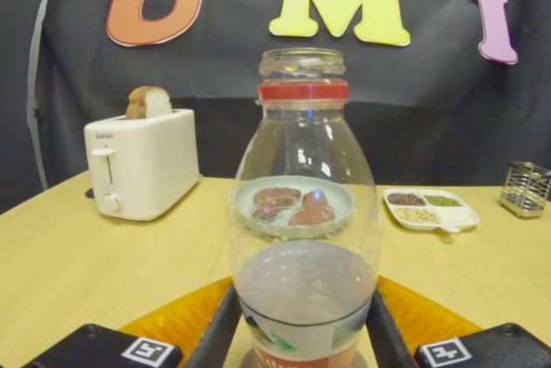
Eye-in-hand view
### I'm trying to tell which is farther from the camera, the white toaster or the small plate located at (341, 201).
white toaster

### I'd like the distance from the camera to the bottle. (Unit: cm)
9.3

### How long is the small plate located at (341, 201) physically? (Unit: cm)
4.4

